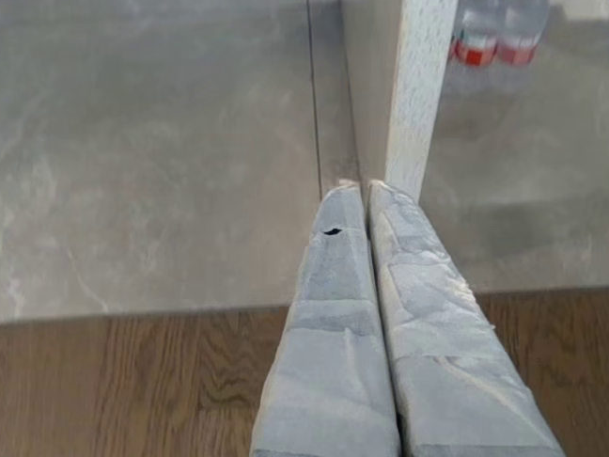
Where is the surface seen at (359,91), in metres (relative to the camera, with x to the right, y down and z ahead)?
(0.075, -0.187, 0.842)

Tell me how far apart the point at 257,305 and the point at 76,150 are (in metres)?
0.41

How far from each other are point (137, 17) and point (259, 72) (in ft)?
0.93

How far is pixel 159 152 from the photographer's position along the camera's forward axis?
0.97 metres

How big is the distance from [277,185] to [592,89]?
1.815ft

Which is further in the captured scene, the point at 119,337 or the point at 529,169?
the point at 529,169

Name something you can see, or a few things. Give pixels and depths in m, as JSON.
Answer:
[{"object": "table leg", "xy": [421, 36], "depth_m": 0.468}]

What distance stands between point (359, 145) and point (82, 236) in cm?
42.5

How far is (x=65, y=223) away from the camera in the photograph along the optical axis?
2.956 feet

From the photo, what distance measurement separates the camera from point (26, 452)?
725 millimetres

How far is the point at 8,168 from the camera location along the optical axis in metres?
0.96

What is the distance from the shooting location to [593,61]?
104.9 cm

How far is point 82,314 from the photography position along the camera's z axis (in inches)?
32.29

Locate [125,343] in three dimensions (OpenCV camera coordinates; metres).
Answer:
(-0.234, 0.151, 0.797)

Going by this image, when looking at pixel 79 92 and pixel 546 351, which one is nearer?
pixel 546 351

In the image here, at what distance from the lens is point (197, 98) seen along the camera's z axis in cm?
103.1

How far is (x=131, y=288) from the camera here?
0.84m

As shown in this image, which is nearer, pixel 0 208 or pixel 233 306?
pixel 233 306
